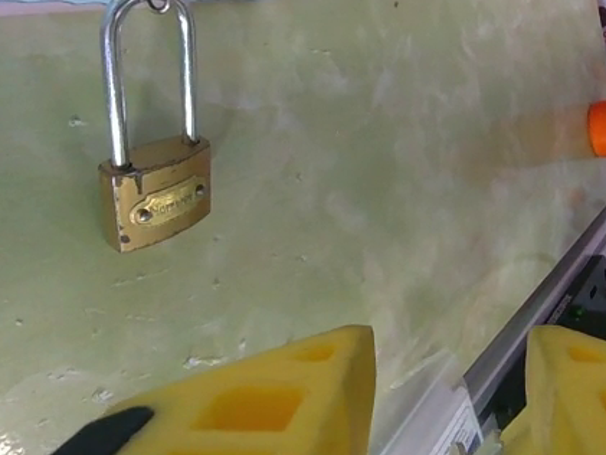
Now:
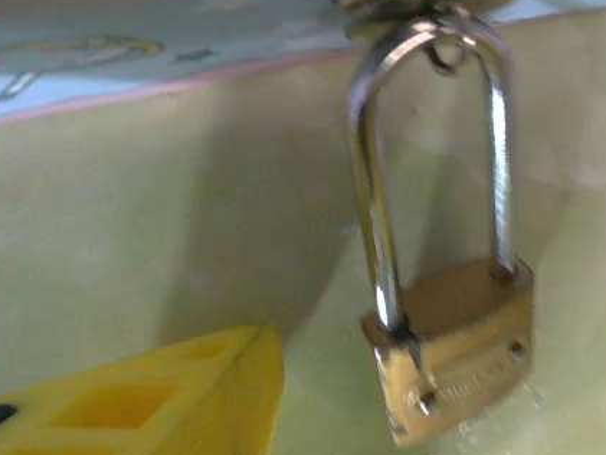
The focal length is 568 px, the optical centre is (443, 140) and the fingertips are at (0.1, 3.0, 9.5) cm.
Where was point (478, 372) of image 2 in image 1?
[177, 199]
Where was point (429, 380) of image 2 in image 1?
[146, 202]
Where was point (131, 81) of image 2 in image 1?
out of view
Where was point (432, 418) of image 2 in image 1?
[147, 231]
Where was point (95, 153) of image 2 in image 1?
out of view
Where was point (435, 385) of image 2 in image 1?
[150, 206]
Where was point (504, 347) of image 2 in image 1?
[193, 186]
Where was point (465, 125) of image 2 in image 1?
[159, 64]
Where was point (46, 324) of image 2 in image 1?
out of view
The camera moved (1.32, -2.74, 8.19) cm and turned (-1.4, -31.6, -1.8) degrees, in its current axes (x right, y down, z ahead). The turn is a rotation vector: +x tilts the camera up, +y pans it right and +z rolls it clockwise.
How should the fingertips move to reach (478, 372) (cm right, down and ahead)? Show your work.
In image 1: (177, 199)
Lens distortion: small
Without the rotation = (177, 199) rotated by (1.4, 31.6, 1.8) degrees = (507, 177)
Shift in y = 177 - 372 = -195 px
Pixels from centre = 177 - 140 = 37 px
Depth = (focal length × move down - pixels from centre × move ahead) / shift = (568 × (-2.74) - 37 × 8.19) / (-195) = (-1556.32 - 303.03) / (-195) = -1859.35 / (-195) = 9.5 cm
Right of the camera = (x - centre x) × depth / focal length = (478 - 443) × 9.5 / 568 = 0.6 cm
Down from the camera = (y - centre y) × depth / focal length = (372 - 140) × 9.5 / 568 = 3.9 cm
Offset = (right, down, depth) - fingertips = (0.6, 3.9, 9.5) - (0.1, 3.0, 9.5) = (0.5, 0.9, 0.0) cm
Would closing now pinch that exact spot? yes
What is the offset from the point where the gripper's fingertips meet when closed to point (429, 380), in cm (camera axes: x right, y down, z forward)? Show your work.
In image 1: (146, 202)
Lens distortion: small
Without the rotation = (146, 202) rotated by (1.4, 31.6, 1.8) degrees = (482, 178)
Shift in y = 178 - 380 = -202 px
Pixels from centre = 178 - 140 = 38 px
Depth = (focal length × move down - pixels from centre × move ahead) / shift = (568 × (-2.74) - 38 × 8.19) / (-202) = (-1556.32 - 311.22) / (-202) = -1867.54 / (-202) = 9.2 cm
Right of the camera = (x - centre x) × depth / focal length = (429 - 443) × 9.2 / 568 = -0.2 cm
Down from the camera = (y - centre y) × depth / focal length = (380 - 140) × 9.2 / 568 = 3.9 cm
Offset = (right, down, depth) - fingertips = (-0.2, 3.9, 9.2) - (0.1, 3.0, 9.5) = (-0.3, 0.9, -0.3) cm
Would closing now pinch that exact spot? yes
